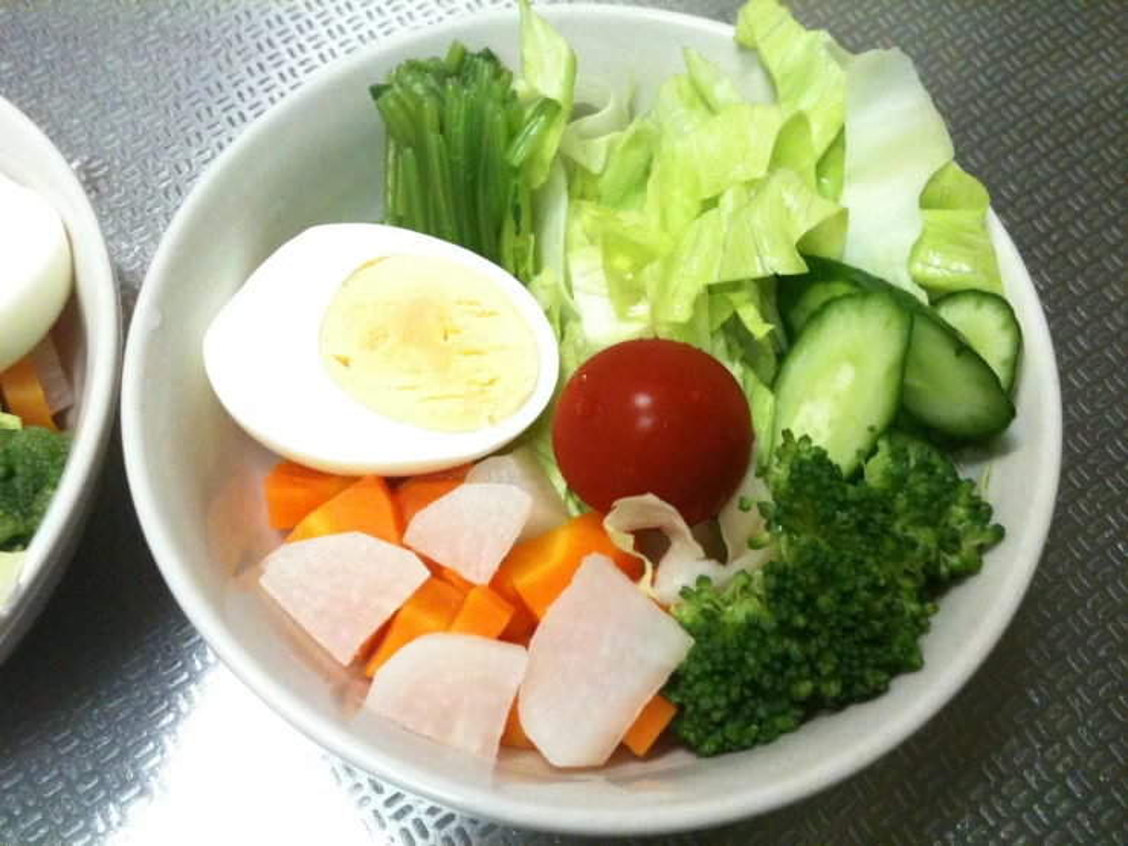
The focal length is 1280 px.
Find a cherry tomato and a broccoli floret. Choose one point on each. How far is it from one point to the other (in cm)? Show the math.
Cherry tomato: at (654, 428), depth ~ 19.7 cm
Broccoli floret: at (826, 594), depth ~ 17.6 cm
Difference in the image plane ~ 3.2 cm
Depth difference = 19.7 - 17.6 = 2.1 cm
Straight-line distance = sqrt(difference in the image plane**2 + depth difference**2) = sqrt(3.2**2 + 2.1**2) = 3.8 cm
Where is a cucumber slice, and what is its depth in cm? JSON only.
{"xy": [933, 364], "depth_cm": 19.5}
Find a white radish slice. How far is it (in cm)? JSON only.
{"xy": [596, 665], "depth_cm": 18.1}
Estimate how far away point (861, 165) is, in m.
0.221
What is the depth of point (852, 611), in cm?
17.5
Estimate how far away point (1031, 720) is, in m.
0.208
